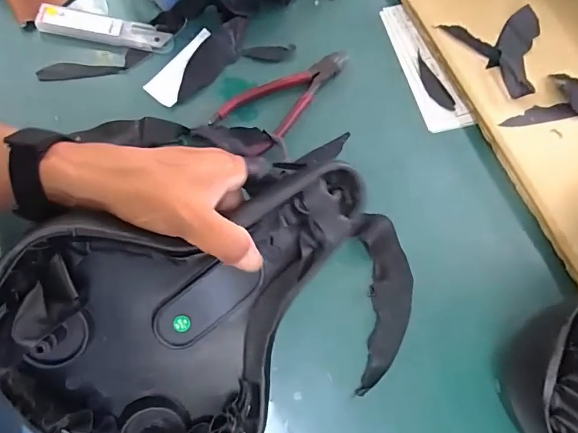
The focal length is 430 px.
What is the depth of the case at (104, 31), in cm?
41.1
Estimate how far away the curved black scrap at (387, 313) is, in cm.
35.7
